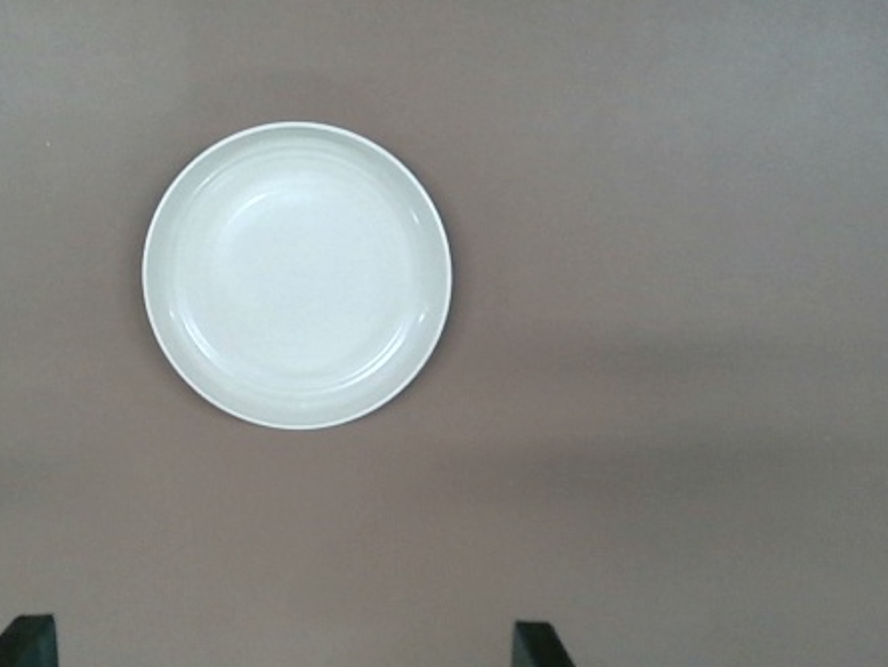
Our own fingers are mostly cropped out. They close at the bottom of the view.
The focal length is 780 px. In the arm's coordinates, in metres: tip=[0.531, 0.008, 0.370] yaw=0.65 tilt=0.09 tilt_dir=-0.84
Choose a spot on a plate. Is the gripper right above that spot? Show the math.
Plate: pixel (300, 268)
Going straight down, the gripper lands at: (316, 331)
Error right in the picture ≈ -0.009 m
Error up in the picture ≈ 0.042 m
Picture right, in the arm's axes = (cos(yaw), sin(yaw)) = (cos(0.65), sin(0.65)) = (0.796, 0.605)
Picture up, in the arm's axes = (-sin(yaw), cos(yaw)) = (-0.605, 0.796)
Move = error right × picture right + error up × picture up = -0.009 × (0.796, 0.605) + 0.042 × (-0.605, 0.796) = (-0.033, 0.028) m
Goal = tip + move = (0.531, 0.008) + (-0.033, 0.028) = (0.498, 0.036) m
Distance to move = √((-0.033)² + 0.028²) = 0.043 m
Lined up (within 0.02 m)? 0.043 ≥ 0.02, so no
